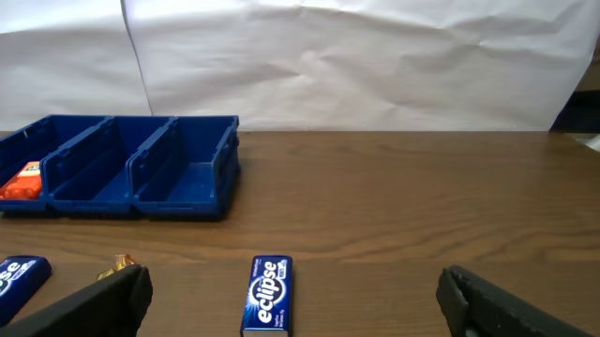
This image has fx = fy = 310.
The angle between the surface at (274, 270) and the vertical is 87 deg.
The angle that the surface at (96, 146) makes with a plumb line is 1 deg.
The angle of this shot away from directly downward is 60 deg.
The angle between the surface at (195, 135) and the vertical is 1 deg.
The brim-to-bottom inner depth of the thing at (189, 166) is 8cm.
